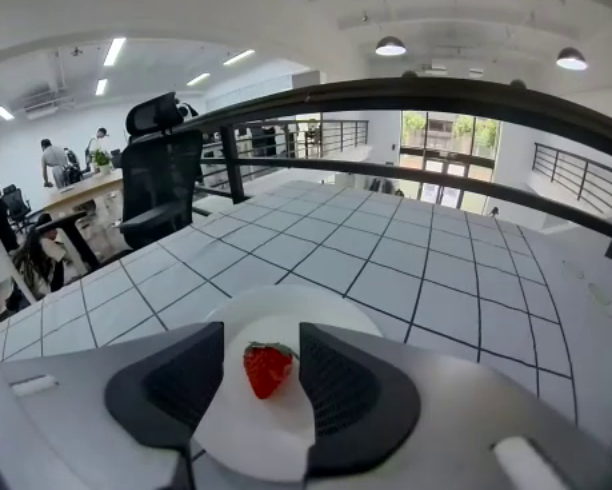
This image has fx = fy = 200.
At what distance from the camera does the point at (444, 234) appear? 300 millimeters
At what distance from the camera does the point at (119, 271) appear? 213 millimeters
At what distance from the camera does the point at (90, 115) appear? 2654 millimeters
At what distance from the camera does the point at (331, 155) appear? 4937 millimeters
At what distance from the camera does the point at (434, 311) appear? 184 millimeters
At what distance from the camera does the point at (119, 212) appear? 2390 millimeters
